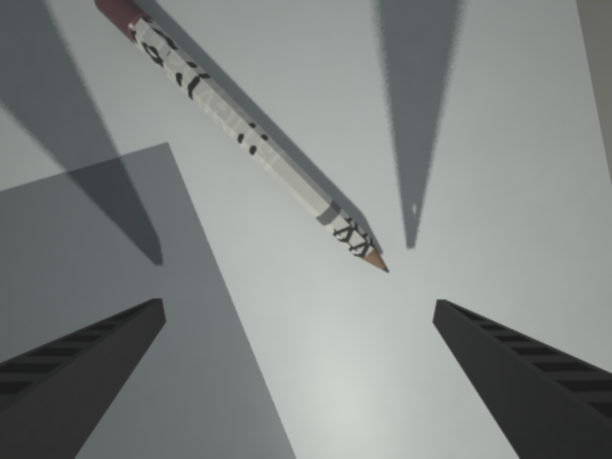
[request] Depth of the pencil at pixel x=237, y=124 from the viewer?
[reply] About 7.8 centimetres
[request] How far off is the point at x=256, y=306 from whoever took this picture?
[reply] About 10.4 centimetres
[request] Guess how far the point at x=214, y=244 is from the lens.
[reply] About 9.6 centimetres
[request] From the camera, how far is the point at x=573, y=53?
[reply] About 8.7 centimetres
[request] How far do you reckon the point at x=467, y=186 is from the point at x=214, y=244?
[reply] About 10.7 centimetres
[request] What's the camera's distance to the point at x=207, y=106?
[reply] About 7.6 centimetres
[request] From the camera, how far is the point at x=305, y=140?
[reply] About 8.9 centimetres
[request] What's the straight distance from the pencil at pixel x=237, y=124 over to the point at x=305, y=140?
[reply] About 2.5 centimetres
